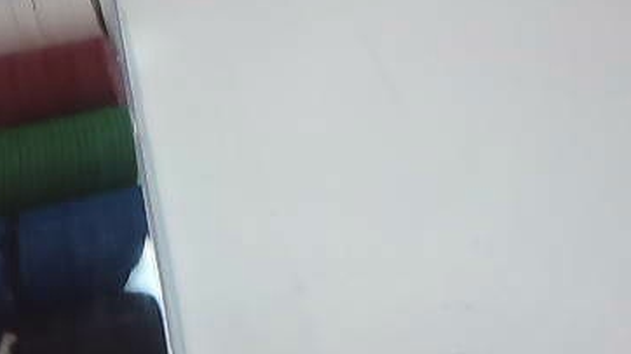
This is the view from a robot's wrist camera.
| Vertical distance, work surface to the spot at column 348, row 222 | 0 millimeters |
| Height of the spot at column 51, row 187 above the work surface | 33 millimeters |
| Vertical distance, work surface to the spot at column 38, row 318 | 37 millimeters |
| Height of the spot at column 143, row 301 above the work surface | 41 millimeters |
